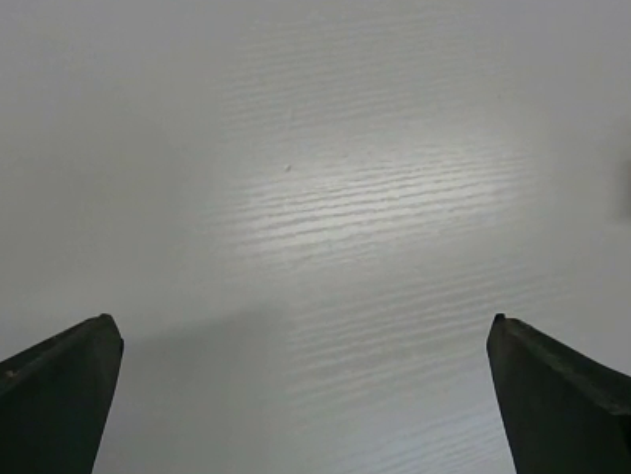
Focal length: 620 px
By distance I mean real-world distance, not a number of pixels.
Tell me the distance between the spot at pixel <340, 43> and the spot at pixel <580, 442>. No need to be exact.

0.21 m.

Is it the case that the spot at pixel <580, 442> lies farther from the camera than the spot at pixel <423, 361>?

No.

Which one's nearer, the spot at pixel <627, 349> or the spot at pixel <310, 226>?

The spot at pixel <310, 226>.

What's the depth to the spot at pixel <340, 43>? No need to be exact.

0.27 m.

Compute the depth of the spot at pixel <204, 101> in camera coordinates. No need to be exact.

0.25 m.

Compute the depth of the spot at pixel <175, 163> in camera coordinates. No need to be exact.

0.25 m.

